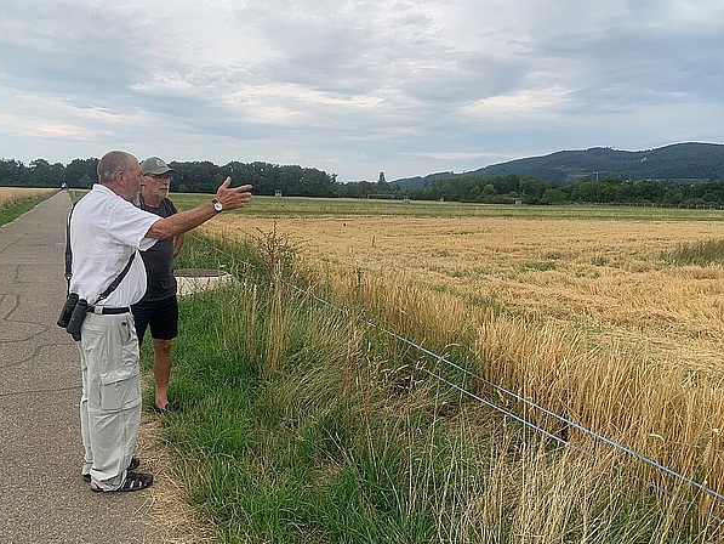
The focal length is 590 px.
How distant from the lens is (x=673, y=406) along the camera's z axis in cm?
343

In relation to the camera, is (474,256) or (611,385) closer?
(611,385)

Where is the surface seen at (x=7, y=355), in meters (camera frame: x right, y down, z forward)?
(-3.82, 0.90, 6.35)

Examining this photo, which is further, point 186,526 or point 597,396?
point 597,396

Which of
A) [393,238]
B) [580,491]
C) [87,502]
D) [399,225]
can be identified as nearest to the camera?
[580,491]

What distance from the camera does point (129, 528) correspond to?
3.07m

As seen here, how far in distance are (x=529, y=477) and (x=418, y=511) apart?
589 mm

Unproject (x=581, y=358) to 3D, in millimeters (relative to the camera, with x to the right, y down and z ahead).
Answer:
(1489, 588, 4019)

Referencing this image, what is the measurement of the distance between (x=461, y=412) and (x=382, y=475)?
45.6 inches

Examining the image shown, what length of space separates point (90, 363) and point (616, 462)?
118 inches

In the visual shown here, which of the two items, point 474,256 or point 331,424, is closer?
point 331,424

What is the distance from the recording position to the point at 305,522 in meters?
2.97

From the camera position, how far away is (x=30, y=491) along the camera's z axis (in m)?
3.45

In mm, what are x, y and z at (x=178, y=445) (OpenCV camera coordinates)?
(-1225, 1156, 3944)

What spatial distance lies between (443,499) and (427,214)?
60855mm

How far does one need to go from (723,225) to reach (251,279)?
4907 cm

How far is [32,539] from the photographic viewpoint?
2930 millimetres

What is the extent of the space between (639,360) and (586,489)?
5.67 feet

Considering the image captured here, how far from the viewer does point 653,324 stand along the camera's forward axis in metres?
8.63

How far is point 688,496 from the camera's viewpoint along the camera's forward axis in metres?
2.84

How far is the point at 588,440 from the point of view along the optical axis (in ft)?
11.3

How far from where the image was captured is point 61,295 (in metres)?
9.99

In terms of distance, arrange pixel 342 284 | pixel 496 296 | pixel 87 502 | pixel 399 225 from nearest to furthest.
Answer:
pixel 87 502
pixel 342 284
pixel 496 296
pixel 399 225
